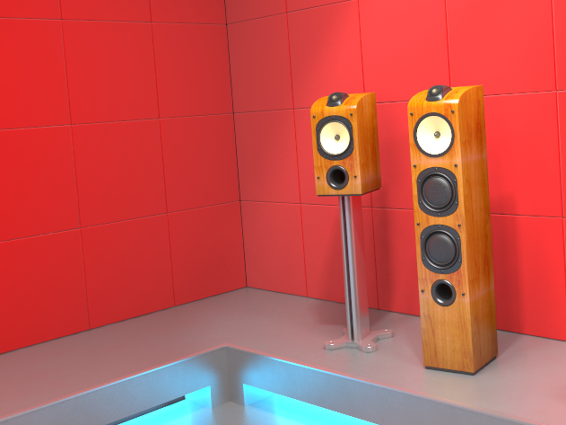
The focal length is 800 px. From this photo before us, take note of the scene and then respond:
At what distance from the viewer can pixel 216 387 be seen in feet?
11.5

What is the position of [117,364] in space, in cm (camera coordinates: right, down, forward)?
(-69, 63, 339)

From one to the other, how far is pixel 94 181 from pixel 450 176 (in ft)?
6.22

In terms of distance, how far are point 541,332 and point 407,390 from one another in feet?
2.57

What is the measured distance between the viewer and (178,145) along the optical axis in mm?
4264

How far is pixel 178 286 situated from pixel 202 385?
96 cm

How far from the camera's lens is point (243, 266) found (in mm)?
4613

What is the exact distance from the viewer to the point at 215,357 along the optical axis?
137 inches

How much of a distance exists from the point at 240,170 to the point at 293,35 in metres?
0.87

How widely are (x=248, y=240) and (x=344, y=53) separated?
4.25ft

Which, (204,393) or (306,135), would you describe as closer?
(204,393)

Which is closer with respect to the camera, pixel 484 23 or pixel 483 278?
pixel 483 278

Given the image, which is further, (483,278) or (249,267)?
(249,267)

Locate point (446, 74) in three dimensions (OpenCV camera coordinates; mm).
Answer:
(710, -600, 3402)

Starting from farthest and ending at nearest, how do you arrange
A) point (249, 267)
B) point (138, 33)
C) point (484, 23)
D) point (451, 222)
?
point (249, 267) → point (138, 33) → point (484, 23) → point (451, 222)

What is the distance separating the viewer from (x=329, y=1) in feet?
12.6

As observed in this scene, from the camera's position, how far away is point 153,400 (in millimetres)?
3286

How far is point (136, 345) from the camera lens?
3.64 metres

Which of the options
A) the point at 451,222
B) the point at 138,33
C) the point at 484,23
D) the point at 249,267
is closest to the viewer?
the point at 451,222

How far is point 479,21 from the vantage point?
10.6 ft

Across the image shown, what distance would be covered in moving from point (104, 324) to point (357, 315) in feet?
4.55

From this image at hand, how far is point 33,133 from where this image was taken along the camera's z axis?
12.2ft

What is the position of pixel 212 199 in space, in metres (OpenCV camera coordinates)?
(-0.39, -0.07, 4.44)
